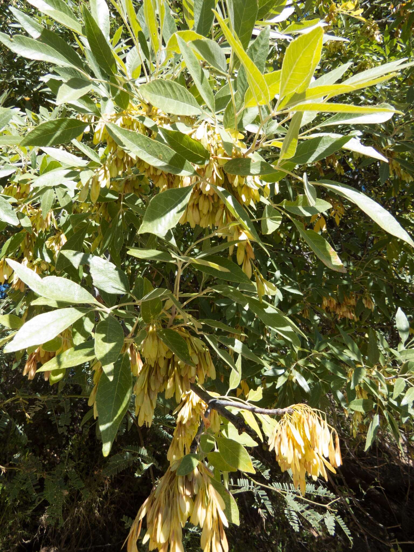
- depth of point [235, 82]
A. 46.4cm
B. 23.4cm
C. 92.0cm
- A.
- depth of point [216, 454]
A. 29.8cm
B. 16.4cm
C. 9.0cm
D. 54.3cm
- D.
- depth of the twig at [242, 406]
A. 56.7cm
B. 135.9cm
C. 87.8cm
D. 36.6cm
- A.
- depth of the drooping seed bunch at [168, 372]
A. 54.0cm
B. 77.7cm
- A.
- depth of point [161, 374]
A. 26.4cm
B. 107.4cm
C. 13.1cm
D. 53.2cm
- D.
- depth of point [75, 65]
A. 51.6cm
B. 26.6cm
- A.
